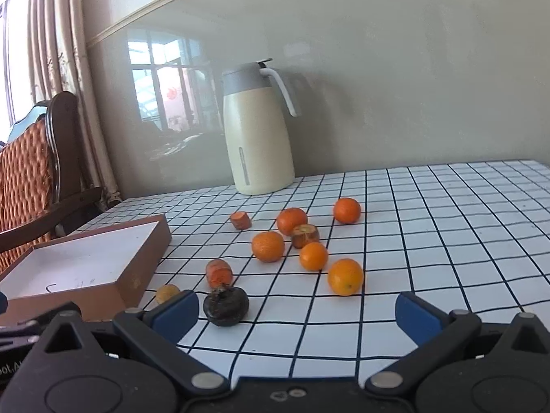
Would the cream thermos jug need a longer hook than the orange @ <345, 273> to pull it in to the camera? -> yes
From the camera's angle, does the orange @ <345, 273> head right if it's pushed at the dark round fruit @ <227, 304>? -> no
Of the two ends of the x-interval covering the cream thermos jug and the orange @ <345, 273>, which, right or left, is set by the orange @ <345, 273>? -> right
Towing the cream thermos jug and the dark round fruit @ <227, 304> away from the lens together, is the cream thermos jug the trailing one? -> no
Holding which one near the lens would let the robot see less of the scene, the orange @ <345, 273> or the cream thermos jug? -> the cream thermos jug
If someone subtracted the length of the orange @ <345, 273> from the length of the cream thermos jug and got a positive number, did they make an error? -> no
